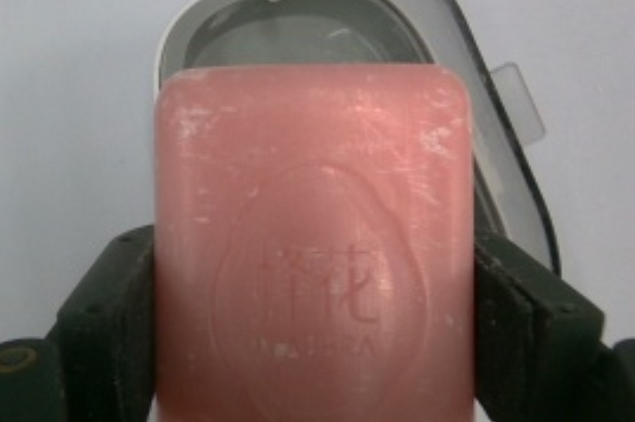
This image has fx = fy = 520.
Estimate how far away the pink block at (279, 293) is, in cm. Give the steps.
True size ≈ 5.3 cm
Endpoints: (157, 293), (470, 293)
Size in the image = 470 - 157 = 313 px
Distance = focal length × true size / size in the image = 520 × 5.3 / 313 = 8.8 cm
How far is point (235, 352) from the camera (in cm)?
8.4
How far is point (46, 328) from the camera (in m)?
0.18
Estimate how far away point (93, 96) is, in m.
0.19
